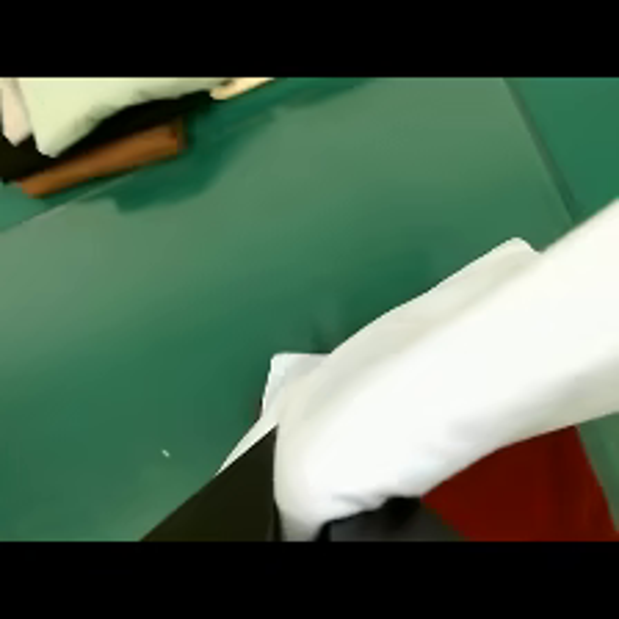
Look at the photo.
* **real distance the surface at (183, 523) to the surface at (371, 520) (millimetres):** 33
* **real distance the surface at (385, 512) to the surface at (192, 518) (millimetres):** 34
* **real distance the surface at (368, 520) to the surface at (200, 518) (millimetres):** 30
